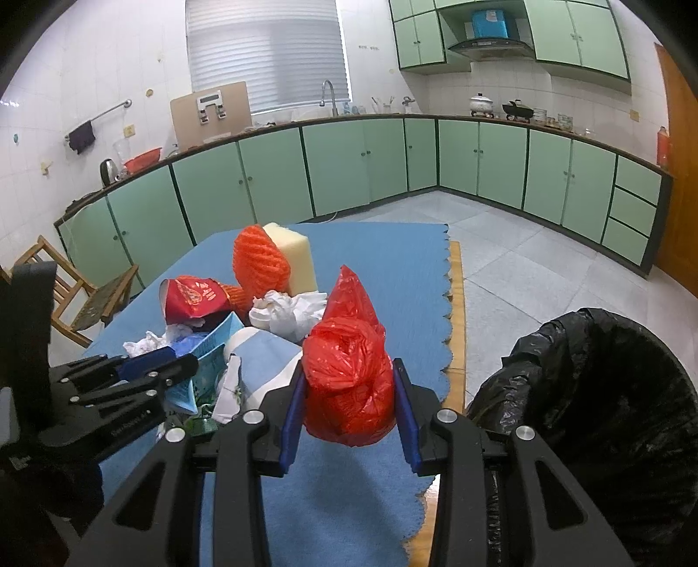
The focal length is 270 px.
**For a two-finger grasp, how wide is the red plastic bag located at [350, 402] (metres)?**
0.035 m

**Give me the range from the camera to the red plastic bag located at [350, 402]. [metres]**
0.095 m

